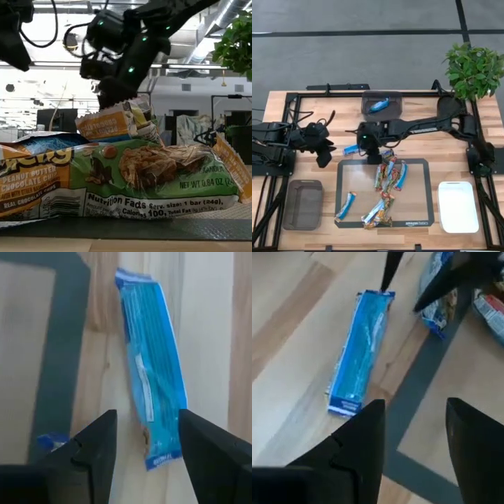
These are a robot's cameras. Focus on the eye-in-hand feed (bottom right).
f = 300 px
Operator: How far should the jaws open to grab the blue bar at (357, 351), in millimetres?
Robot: 33 millimetres
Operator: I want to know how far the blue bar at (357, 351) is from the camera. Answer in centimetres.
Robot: 27 centimetres
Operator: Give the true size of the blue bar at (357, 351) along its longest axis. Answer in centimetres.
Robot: 13 centimetres
